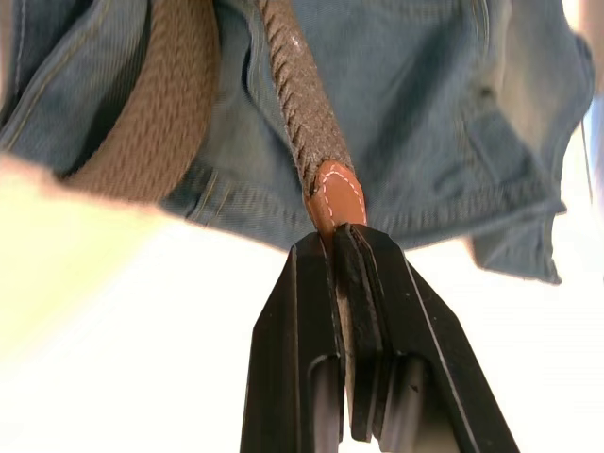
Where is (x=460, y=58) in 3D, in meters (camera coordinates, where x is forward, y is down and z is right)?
(0.223, -0.099, 0.094)

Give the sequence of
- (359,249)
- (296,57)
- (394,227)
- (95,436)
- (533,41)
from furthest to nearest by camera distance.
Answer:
1. (533,41)
2. (394,227)
3. (95,436)
4. (296,57)
5. (359,249)

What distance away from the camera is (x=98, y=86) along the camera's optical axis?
0.428 feet

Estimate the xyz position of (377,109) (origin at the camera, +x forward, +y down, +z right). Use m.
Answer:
(0.211, -0.064, 0.042)

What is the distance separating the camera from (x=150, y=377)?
0.504 ft

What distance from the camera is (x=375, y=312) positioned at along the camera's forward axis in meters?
0.064

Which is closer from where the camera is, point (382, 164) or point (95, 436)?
point (95, 436)

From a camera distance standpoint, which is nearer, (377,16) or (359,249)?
(359,249)

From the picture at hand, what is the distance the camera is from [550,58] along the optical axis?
30.9cm

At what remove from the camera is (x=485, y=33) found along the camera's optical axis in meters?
0.240

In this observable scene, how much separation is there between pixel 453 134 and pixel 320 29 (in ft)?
0.327

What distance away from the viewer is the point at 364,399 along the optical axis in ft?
0.209

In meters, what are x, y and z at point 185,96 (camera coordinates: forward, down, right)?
(0.139, -0.047, -0.045)

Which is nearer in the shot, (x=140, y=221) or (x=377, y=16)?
(x=140, y=221)

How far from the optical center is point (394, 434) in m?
0.064

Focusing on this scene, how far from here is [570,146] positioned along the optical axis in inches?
13.23

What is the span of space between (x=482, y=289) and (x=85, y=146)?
26.2 cm

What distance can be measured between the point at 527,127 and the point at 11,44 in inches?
12.73

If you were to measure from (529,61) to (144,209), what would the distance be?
0.307 meters

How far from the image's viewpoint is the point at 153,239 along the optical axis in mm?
157

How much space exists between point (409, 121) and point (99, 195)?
16.4cm

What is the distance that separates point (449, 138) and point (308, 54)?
135mm

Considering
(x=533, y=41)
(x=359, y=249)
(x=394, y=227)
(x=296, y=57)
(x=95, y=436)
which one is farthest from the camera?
(x=533, y=41)
